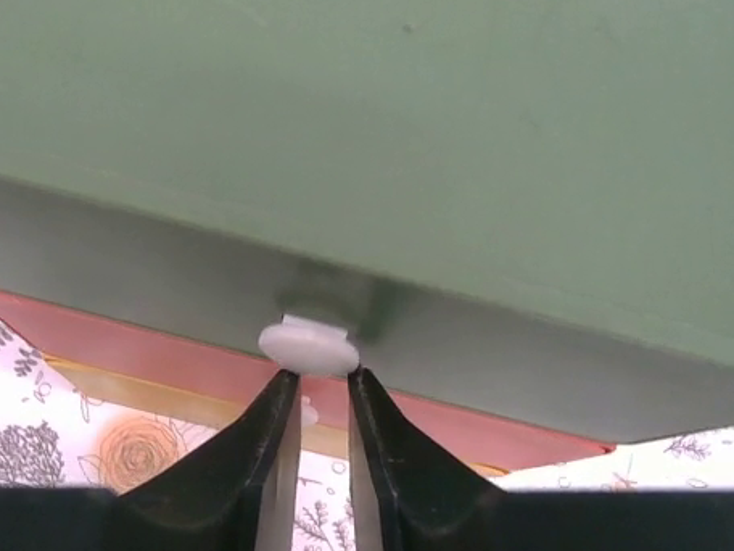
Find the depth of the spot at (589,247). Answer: 12 centimetres
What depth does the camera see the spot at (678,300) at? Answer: 12 centimetres
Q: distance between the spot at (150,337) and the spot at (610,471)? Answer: 26 centimetres
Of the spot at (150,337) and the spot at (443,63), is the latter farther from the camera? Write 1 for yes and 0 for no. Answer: 0
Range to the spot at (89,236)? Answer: 12 centimetres
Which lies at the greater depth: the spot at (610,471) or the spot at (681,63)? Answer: the spot at (610,471)
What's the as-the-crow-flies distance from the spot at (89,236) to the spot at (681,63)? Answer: 13 centimetres
